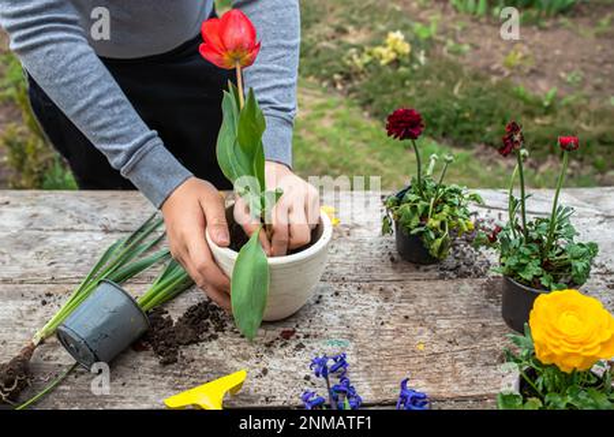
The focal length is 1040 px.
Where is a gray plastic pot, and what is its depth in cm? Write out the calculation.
Pixel: (103, 325)
Edges: (68, 353), (135, 301)
Span in pixels = sqrt((135 - 68)**2 + (353 - 301)**2) = 85 px
Physical span ~ 11.1 cm
Distance = focal length * physical span / span in pixels = 1040 * 11.1 / 85 = 135.8 cm
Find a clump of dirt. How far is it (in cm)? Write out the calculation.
Pixel: (184, 329)
Edges: (138, 347), (227, 314)
Span in pixels = sqrt((227 - 138)**2 + (347 - 314)**2) = 95 px
Physical span ~ 13.0 cm
Distance = focal length * physical span / span in pixels = 1040 * 13.0 / 95 = 142.3 cm
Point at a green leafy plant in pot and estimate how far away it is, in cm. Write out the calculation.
Pixel: (250, 185)
Edges: (225, 12), (277, 318)
Span in pixels = sqrt((277 - 225)**2 + (318 - 12)**2) = 310 px
Physical span ~ 40.4 cm
Distance = focal length * physical span / span in pixels = 1040 * 40.4 / 310 = 135.5 cm
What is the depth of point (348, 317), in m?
1.46
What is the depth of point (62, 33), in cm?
146.8
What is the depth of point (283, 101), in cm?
160.3
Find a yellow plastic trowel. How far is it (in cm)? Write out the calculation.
Pixel: (209, 393)
Edges: (167, 406), (246, 377)
Span in pixels = sqrt((246 - 167)**2 + (406 - 377)**2) = 84 px
Physical span ~ 10.4 cm
Distance = focal length * physical span / span in pixels = 1040 * 10.4 / 84 = 128.8 cm
